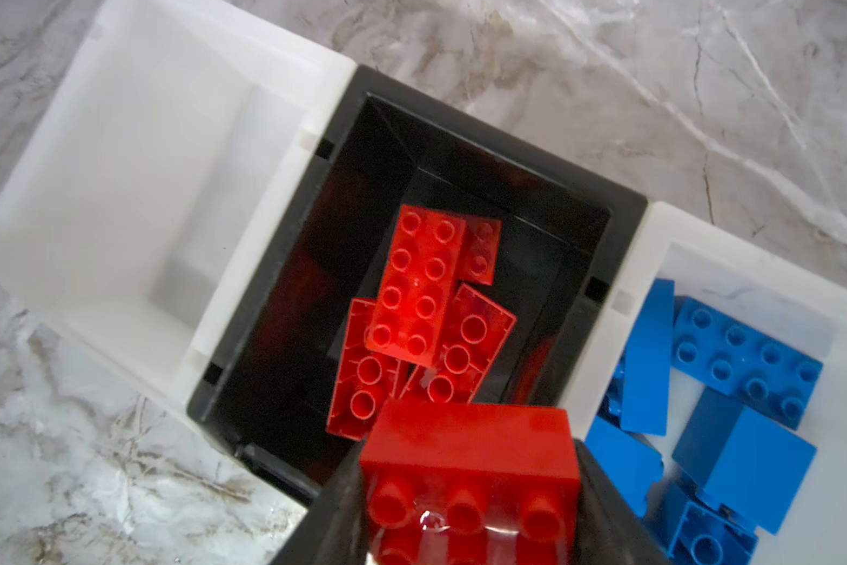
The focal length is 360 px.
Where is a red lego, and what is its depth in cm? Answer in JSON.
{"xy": [470, 438], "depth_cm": 8.4}
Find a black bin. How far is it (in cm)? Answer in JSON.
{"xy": [626, 213], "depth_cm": 12.4}
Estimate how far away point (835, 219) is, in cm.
18.8
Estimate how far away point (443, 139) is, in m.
0.143
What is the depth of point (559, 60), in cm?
21.4
